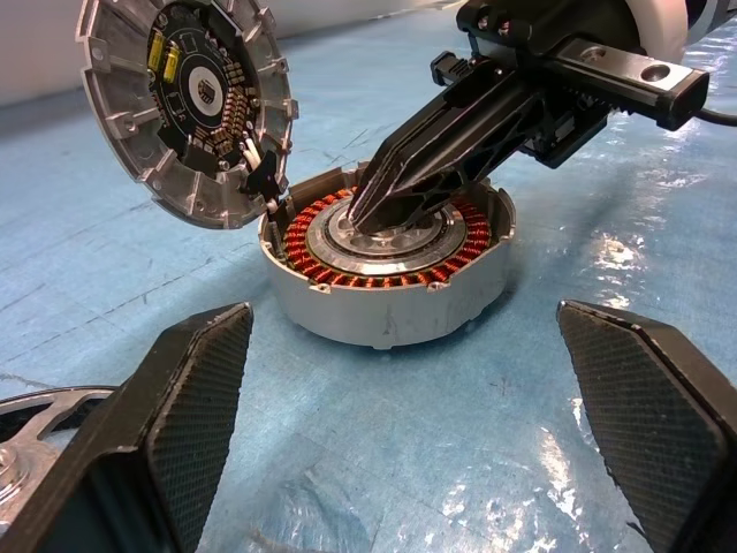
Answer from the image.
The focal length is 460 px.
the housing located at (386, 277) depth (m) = 0.150
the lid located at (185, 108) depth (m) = 0.146
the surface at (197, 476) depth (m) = 0.074
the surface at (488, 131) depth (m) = 0.147
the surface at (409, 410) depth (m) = 0.137
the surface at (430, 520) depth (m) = 0.111
